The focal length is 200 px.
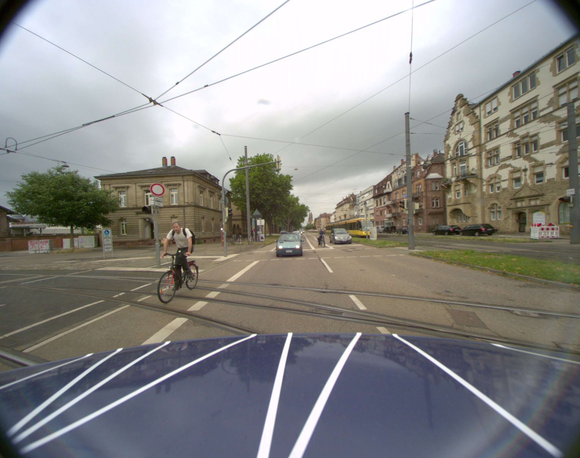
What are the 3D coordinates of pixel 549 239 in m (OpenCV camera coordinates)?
(22.40, 0.70, 17.67)

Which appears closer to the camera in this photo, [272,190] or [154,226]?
[154,226]

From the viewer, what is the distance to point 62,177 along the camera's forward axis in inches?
804

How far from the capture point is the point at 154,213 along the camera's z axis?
89.7ft

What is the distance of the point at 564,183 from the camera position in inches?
789

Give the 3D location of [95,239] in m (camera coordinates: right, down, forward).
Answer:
(-26.74, 1.11, 27.86)

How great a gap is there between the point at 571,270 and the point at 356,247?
11.5 metres

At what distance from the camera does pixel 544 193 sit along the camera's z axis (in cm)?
2172

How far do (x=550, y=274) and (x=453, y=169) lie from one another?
3446 centimetres

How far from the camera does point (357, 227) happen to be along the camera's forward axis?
3074 centimetres

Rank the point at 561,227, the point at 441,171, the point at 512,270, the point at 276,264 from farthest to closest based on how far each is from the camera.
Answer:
the point at 441,171
the point at 561,227
the point at 276,264
the point at 512,270

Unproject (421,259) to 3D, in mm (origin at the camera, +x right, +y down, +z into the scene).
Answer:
(6248, 1334, 9759)

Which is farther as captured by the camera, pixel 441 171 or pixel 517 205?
pixel 441 171

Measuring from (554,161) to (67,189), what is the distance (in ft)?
160

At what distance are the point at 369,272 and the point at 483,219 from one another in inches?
1277

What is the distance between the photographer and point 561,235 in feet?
64.7

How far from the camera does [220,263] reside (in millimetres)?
11316

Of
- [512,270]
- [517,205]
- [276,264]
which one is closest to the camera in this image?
[512,270]

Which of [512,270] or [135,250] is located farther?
[135,250]

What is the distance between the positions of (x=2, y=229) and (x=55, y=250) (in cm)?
4187

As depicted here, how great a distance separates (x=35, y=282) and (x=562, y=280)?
17.4 metres

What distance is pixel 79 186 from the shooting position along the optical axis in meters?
22.4

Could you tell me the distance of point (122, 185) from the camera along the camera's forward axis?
27.9 meters
